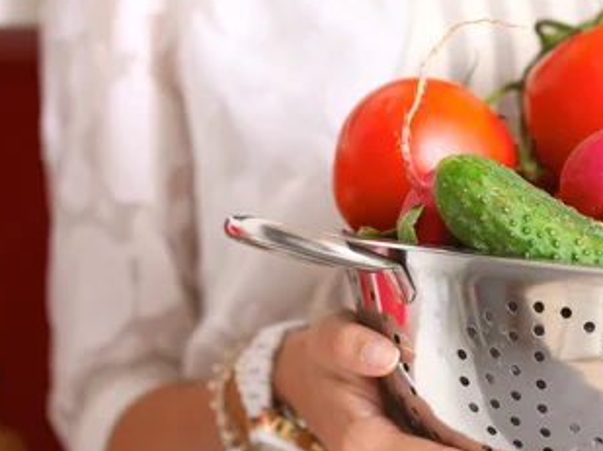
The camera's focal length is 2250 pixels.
Measured end to end, the red tomato near (428,145) is approximately 7.9cm.
